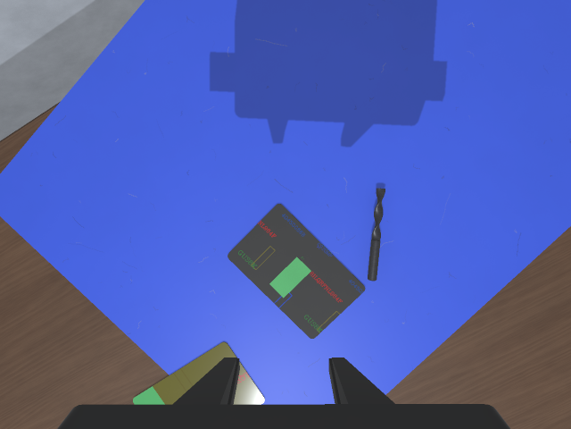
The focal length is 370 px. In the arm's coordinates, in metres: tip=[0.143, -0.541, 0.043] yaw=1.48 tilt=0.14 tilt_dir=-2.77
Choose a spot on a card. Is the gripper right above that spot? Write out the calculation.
Card: at (295, 271)
Going straight down, the gripper lands at: (294, 282)
Gap right in the image ≈ 0.000 m
Gap up in the image ≈ 0.008 m
Image right, in the arm's axes = (cos(yaw), sin(yaw)) = (cos(1.48), sin(1.48)) = (0.091, 0.996)
Image up, in the arm's axes = (-sin(yaw), cos(yaw)) = (-0.996, 0.091)
Move = gap right * image right + gap up * image up = 0.000 * (0.091, 0.996) + 0.008 * (-0.996, 0.091) = (-0.008, 0.001) m
New position = tip + move = (0.143, -0.541) + (-0.008, 0.001) = (0.135, -0.540) m
Length of the move = sqrt((-0.008)^2 + 0.001^2) = 0.008 m
Lined up (within 0.02 m)? 0.008 < 0.02, so yes
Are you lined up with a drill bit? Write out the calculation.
Drill bit: at (376, 237)
Going straight down, the gripper lands at: (294, 282)
Gap right in the image ≈ 0.055 m
Gap up in the image ≈ 0.033 m
Image right, in the arm's axes = (cos(yaw), sin(yaw)) = (cos(1.48), sin(1.48)) = (0.091, 0.996)
Image up, in the arm's axes = (-sin(yaw), cos(yaw)) = (-0.996, 0.091)
Move = gap right * image right + gap up * image up = 0.055 * (0.091, 0.996) + 0.033 * (-0.996, 0.091) = (-0.028, 0.058) m
New position = tip + move = (0.143, -0.541) + (-0.028, 0.058) = (0.115, -0.483) m
Length of the move = sqrt((-0.028)^2 + 0.058^2) = 0.064 m
Lined up (within 0.02 m)? 0.064 >= 0.02, so no
